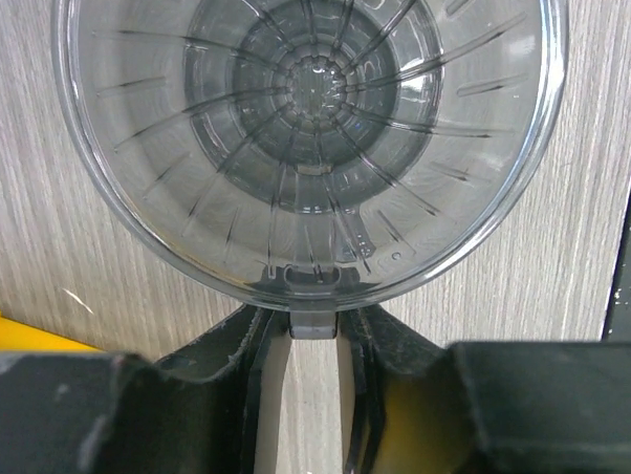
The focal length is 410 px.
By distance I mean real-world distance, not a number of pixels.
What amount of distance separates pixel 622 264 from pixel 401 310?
155mm

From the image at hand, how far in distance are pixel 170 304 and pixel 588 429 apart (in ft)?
0.942

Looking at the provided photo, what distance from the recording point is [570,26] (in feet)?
0.778

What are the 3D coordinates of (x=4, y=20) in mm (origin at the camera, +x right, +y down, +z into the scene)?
(-178, -124, 236)

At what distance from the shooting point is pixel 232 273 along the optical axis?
0.337 feet

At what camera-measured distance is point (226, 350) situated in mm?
80

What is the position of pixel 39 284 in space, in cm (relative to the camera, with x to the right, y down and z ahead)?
(-19.0, 3.3, 28.4)

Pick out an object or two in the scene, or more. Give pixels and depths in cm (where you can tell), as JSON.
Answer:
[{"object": "grey wood-grain table", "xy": [81, 242], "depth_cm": 27.5}, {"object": "dripper", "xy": [311, 116]}]

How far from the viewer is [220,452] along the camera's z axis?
0.205 feet

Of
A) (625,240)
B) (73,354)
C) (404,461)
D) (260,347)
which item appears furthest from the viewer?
(625,240)

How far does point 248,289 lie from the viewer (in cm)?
10.0

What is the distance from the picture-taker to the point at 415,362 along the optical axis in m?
0.072

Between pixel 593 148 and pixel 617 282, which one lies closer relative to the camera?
pixel 593 148

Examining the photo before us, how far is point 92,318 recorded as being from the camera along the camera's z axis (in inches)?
11.48

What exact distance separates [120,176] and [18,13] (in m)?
0.216

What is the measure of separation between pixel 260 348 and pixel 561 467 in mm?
68

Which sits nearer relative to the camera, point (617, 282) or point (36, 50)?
point (36, 50)

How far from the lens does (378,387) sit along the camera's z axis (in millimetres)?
65
